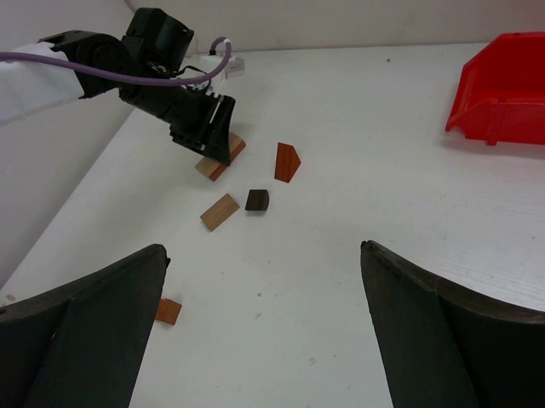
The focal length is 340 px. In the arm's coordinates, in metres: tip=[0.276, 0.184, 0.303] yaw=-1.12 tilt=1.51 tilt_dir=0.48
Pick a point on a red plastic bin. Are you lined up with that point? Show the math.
Red plastic bin: at (498, 106)
Where the gripper would land, going straight down: (365, 367)
Error right in the image ≈ 0.202 m
Error up in the image ≈ 0.239 m
Image right, in the arm's axes = (cos(yaw), sin(yaw)) = (cos(-1.12), sin(-1.12)) = (0.436, -0.900)
Image up, in the arm's axes = (-sin(yaw), cos(yaw)) = (0.900, 0.436)
Move = error right * image right + error up * image up = 0.202 * (0.436, -0.900) + 0.239 * (0.900, 0.436) = (0.303, -0.078) m
Goal = tip + move = (0.276, 0.184) + (0.303, -0.078) = (0.579, 0.106) m
Distance to move = sqrt(0.303^2 + (-0.078)^2) = 0.313 m
Lined up (within 0.02 m)? 0.313 >= 0.02, so no
